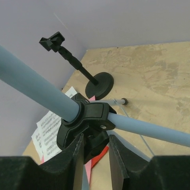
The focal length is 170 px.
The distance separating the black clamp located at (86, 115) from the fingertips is 2 cm.
